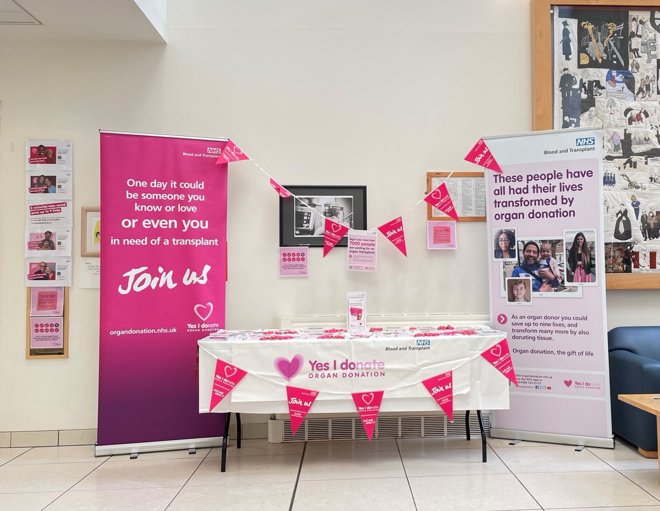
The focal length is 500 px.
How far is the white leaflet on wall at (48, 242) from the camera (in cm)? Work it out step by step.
Edges: (25, 242), (71, 242)
Physical span ~ 31.4 cm
Apparent span = 71 - 25 = 46 px
Distance from the camera = focal length * physical span / apparent span = 500 * 31.4 / 46 = 341.3 cm
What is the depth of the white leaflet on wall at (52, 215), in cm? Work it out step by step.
Edges: (26, 214), (72, 214)
Physical span ~ 31.5 cm
Apparent span = 72 - 26 = 46 px
Distance from the camera = focal length * physical span / apparent span = 500 * 31.5 / 46 = 342.4 cm
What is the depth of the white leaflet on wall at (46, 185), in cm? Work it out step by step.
Edges: (26, 185), (73, 185)
Physical span ~ 31.9 cm
Apparent span = 73 - 26 = 47 px
Distance from the camera = focal length * physical span / apparent span = 500 * 31.9 / 47 = 339.4 cm
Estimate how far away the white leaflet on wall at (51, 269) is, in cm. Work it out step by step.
Edges: (25, 270), (71, 270)
Physical span ~ 31.4 cm
Apparent span = 71 - 25 = 46 px
Distance from the camera = focal length * physical span / apparent span = 500 * 31.4 / 46 = 341.3 cm
